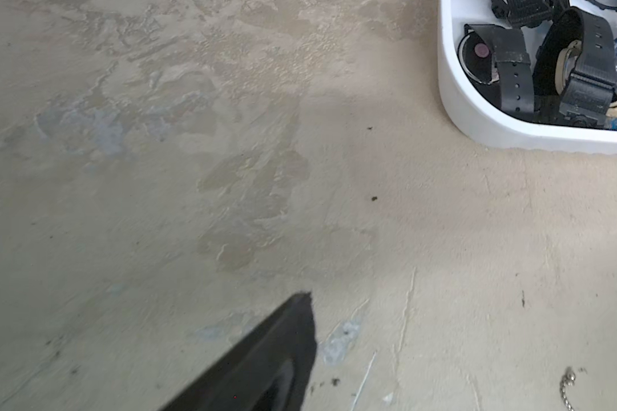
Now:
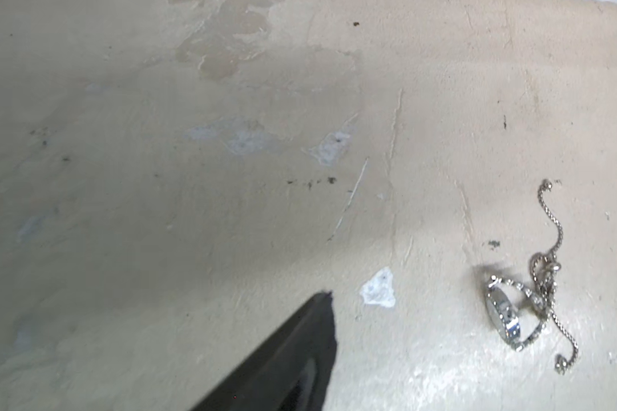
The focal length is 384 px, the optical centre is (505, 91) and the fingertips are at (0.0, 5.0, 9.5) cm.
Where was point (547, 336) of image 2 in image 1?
out of view
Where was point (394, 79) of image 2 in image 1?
[408, 256]
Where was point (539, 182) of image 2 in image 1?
[561, 372]
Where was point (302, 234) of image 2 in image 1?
out of view
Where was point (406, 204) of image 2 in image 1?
[413, 407]
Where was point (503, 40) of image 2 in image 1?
[522, 204]
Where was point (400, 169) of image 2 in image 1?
[409, 364]
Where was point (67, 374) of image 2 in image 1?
out of view
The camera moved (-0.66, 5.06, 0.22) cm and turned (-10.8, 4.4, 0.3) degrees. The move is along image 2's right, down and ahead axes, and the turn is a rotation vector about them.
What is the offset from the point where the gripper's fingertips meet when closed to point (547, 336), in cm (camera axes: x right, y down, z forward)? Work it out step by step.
Same point in image 1: out of view, so can't triangulate
Depth by eye ≈ 21.5 cm
Right of the camera ≈ 2.4 cm
Down from the camera ≈ 12.9 cm
Offset = (right, down, depth) − fingertips = (2.4, 12.9, 21.5) − (0.0, 5.0, 9.5) = (2.4, 7.9, 12.0) cm
If I closed now, would that point be between the fingertips? no
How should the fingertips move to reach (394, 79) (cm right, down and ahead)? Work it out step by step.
Same point in image 1: (408, 256)
Lens distortion: small, but non-square pixels can throw off triangulation
Depth by eye ≈ 21.3 cm
Right of the camera = (x − centre x) × depth / focal length = (394 − 505) × 21.3 / 384 = -6.2 cm
Down from the camera = (y − centre y) × depth / focal length = (79 − 91) × 21.3 / 384 = -0.7 cm
Offset = (right, down, depth) − fingertips = (-6.2, -0.7, 21.3) − (0.0, 5.0, 9.5) = (-6.2, -5.7, 11.8) cm
If I closed now, would that point be between the fingertips? no
